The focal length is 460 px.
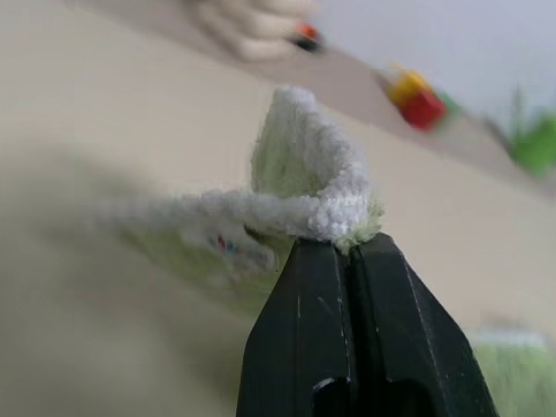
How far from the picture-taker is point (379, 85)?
649 millimetres

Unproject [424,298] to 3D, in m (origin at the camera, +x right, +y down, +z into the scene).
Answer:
(0.023, 0.014, 0.069)

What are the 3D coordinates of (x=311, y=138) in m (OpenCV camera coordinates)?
(0.008, -0.017, 0.113)

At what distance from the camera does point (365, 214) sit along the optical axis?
84 mm

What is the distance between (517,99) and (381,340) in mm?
876

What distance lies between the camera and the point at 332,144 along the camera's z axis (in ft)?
0.35

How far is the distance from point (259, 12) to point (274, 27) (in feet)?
0.09

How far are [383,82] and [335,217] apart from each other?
638 mm

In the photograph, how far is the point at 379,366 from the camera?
0.198 feet

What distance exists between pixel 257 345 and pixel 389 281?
0.074ft

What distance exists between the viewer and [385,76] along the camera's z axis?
2.278ft

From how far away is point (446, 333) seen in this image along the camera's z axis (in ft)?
0.21

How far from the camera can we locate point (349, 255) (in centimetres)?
7.9

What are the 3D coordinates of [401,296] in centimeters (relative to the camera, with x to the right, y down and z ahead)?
(1.9, 1.3, 6.8)

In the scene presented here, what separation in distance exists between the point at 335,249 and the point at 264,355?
2.4cm

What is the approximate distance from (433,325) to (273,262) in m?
0.05

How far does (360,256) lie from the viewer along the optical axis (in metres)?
0.07

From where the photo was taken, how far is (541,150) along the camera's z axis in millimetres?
725
